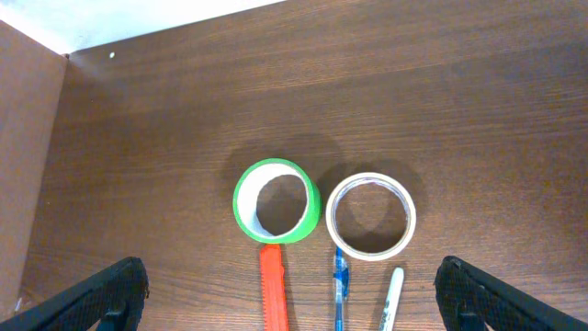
Operator: To help someone find the white tape roll at x=364, y=178, should I tell them to look left of the green tape roll at x=272, y=168 in the image?
a) no b) yes
Robot: a
Operator: Which way would you flick the white tape roll at x=364, y=178, right or left from the camera's view, to shrink its gap to the green tape roll at x=272, y=168?
a) left b) right
Robot: a
